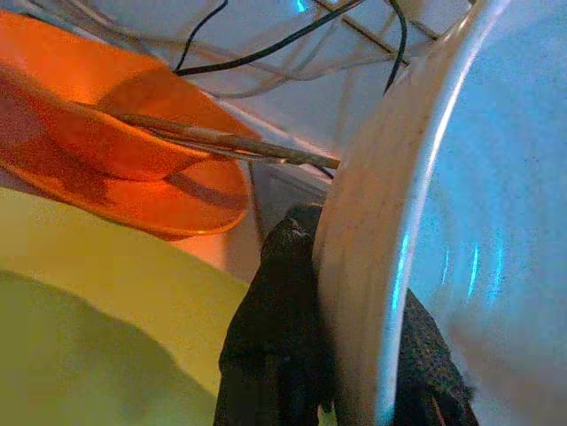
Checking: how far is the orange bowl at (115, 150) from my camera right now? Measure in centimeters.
roughly 21.8 cm
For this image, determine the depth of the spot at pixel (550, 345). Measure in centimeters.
roughly 14.7 cm
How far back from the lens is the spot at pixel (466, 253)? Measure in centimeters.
roughly 14.9 cm
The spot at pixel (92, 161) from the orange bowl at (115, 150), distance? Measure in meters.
roughly 0.030 m
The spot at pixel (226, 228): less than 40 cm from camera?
yes
